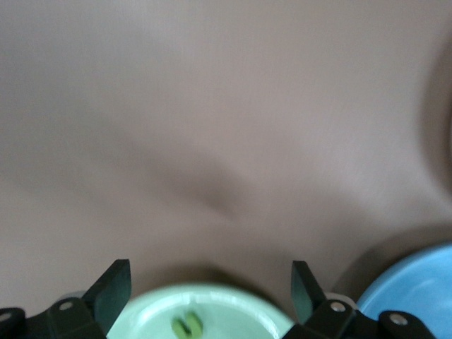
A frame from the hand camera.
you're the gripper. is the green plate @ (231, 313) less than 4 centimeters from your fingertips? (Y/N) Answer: N
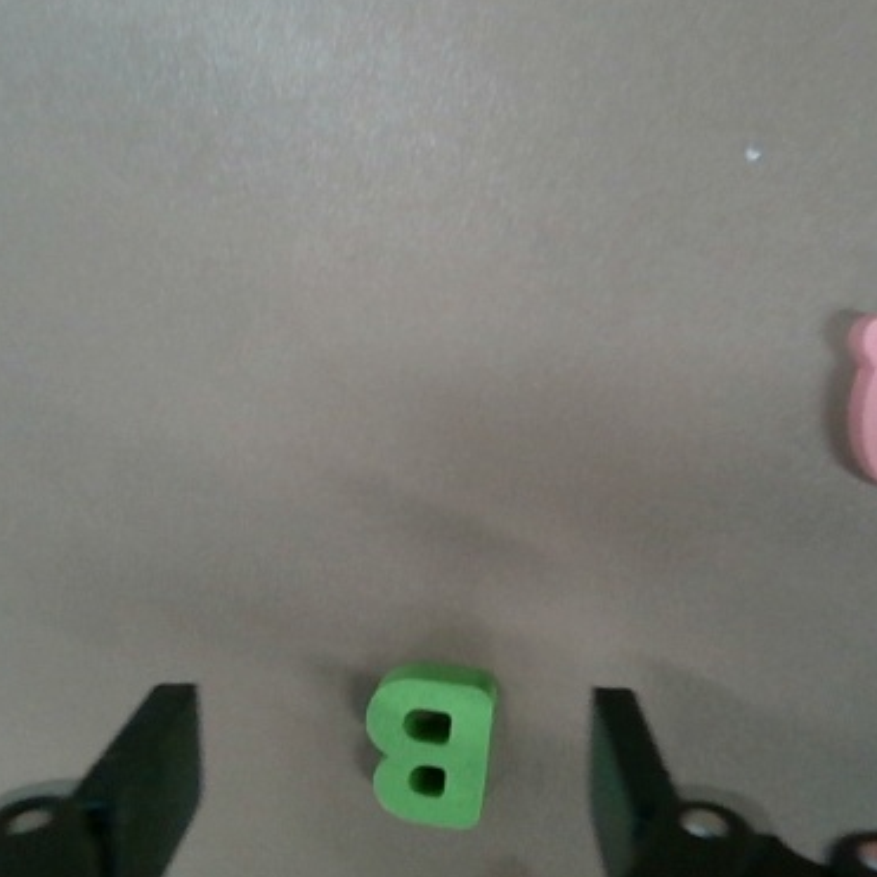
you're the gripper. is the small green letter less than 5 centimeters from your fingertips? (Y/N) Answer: Y
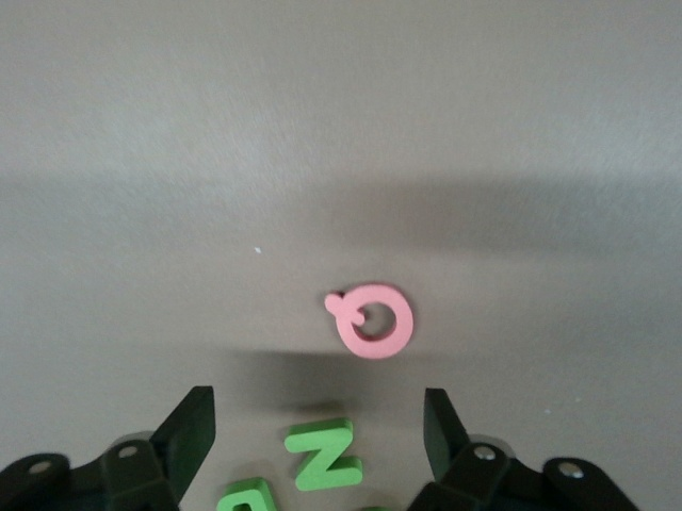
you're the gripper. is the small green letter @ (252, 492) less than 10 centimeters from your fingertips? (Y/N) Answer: Y
